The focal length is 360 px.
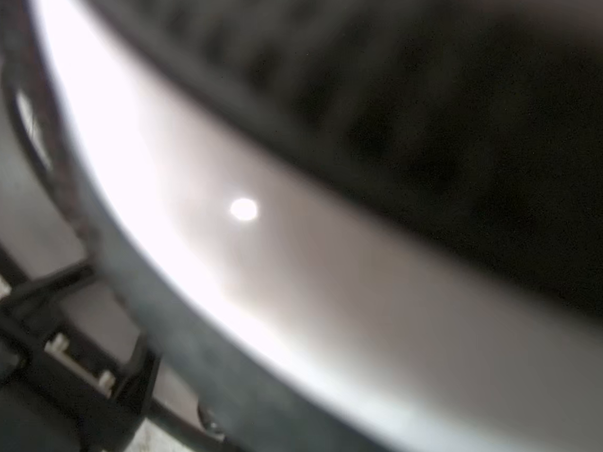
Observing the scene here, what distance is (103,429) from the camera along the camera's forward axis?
112 mm

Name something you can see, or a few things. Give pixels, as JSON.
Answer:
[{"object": "ear cup", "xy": [261, 235]}]

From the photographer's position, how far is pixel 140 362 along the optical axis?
132mm

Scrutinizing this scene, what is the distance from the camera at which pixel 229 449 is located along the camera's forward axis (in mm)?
81

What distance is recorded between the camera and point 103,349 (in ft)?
0.42

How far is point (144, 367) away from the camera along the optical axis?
0.13 m

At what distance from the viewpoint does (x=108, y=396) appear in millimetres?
115

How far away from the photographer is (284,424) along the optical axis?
40 mm
